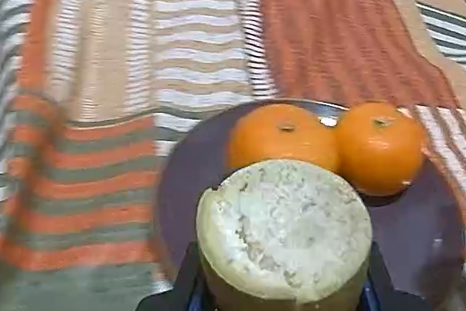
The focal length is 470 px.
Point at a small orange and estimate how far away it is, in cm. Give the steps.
Pixel: (381, 143)
Endpoints: (338, 122), (415, 175)
Size in pixels = √((415 - 338)² + (175 - 122)²) = 93 px
Physical size ≈ 6.0 cm
Distance from the camera = focal length · physical size / size in pixels = 470 · 6.0 / 93 = 30.3 cm
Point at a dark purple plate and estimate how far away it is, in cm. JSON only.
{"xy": [419, 227], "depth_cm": 29.5}
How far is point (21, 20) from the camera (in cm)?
30.9
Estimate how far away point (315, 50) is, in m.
0.41
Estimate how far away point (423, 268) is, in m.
0.27
